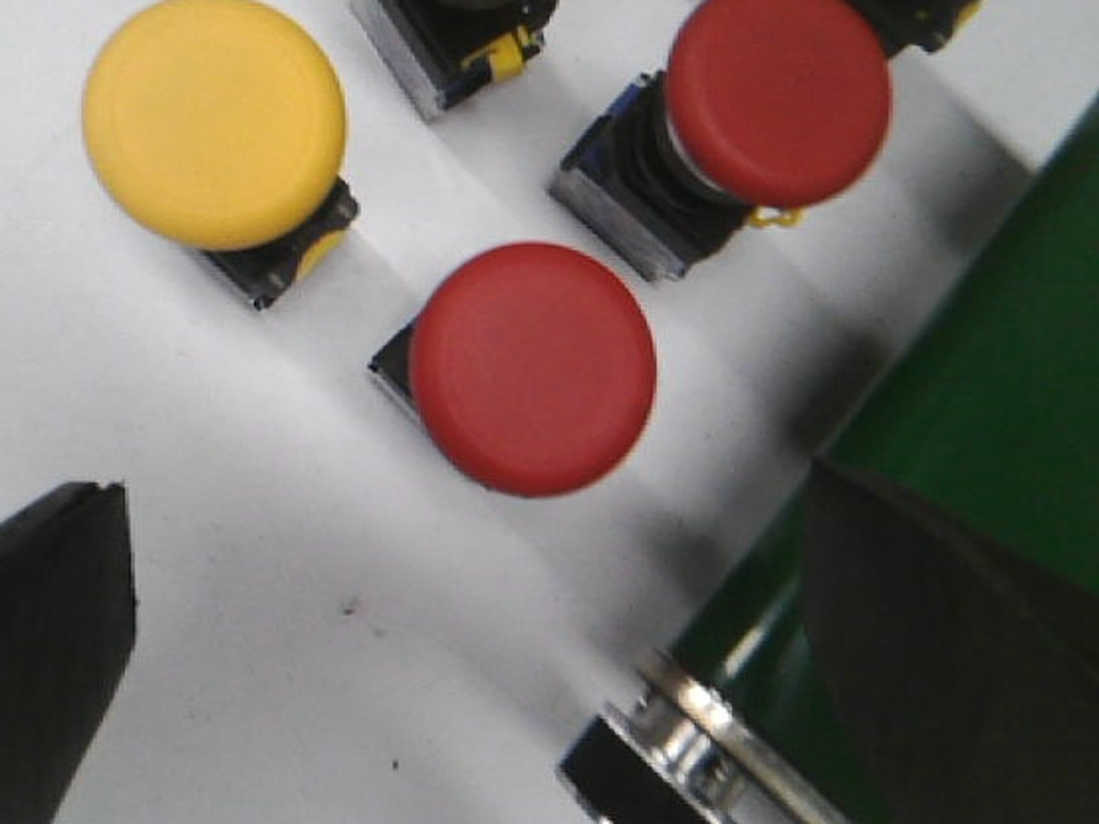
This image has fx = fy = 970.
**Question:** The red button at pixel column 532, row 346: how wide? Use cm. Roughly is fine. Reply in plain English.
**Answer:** The span of the red button at pixel column 532, row 346 from edge to edge is 4cm.

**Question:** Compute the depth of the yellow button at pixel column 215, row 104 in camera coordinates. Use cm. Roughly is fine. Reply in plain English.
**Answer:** In camera coordinates, the yellow button at pixel column 215, row 104 has a depth of 14cm.

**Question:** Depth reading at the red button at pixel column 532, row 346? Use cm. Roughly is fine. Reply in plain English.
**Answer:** The distance between the camera and the red button at pixel column 532, row 346 comes out to 15cm.

